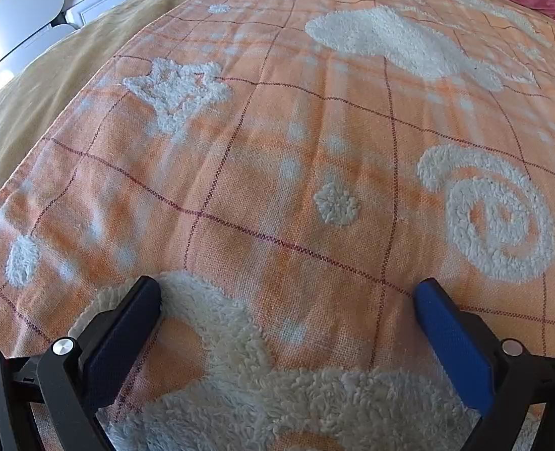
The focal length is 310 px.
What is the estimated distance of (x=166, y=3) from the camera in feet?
0.803

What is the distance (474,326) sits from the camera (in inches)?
2.84

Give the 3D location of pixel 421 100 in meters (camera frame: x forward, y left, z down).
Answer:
(0.145, -0.078, -0.066)

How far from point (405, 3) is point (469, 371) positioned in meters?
0.319

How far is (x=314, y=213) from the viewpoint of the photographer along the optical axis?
0.375 ft

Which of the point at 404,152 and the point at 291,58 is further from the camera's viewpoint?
the point at 291,58

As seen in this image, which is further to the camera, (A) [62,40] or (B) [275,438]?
(A) [62,40]

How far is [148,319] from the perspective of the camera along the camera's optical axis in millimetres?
90

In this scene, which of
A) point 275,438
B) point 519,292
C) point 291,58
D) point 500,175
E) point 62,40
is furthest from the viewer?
point 62,40

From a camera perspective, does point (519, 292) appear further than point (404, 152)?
No

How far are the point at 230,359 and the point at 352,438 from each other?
0.138 ft

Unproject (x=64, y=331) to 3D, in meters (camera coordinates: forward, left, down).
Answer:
(0.086, 0.075, 0.039)

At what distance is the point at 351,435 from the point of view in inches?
2.77

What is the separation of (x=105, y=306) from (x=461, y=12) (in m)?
0.401

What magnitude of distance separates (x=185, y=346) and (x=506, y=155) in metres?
0.165

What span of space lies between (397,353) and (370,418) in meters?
0.023

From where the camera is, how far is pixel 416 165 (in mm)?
123

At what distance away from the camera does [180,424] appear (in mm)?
73

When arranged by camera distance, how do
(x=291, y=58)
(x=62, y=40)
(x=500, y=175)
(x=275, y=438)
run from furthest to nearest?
(x=62, y=40), (x=291, y=58), (x=500, y=175), (x=275, y=438)

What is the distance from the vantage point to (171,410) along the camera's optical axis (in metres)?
0.075

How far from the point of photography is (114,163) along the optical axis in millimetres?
128

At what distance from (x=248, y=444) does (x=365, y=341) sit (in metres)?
0.047

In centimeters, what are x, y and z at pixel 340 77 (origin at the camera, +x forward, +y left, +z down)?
(15.6, -3.5, -8.2)
